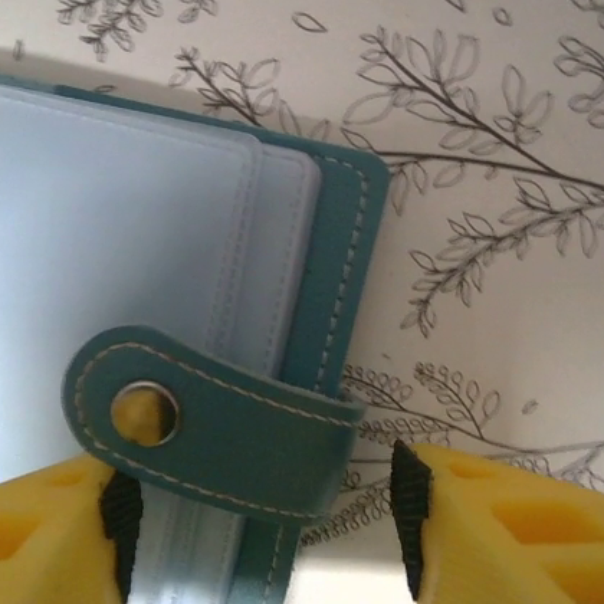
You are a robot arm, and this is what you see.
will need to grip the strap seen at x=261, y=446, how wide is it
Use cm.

2 cm.

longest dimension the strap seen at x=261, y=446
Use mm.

44 mm.

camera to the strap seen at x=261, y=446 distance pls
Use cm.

8 cm.

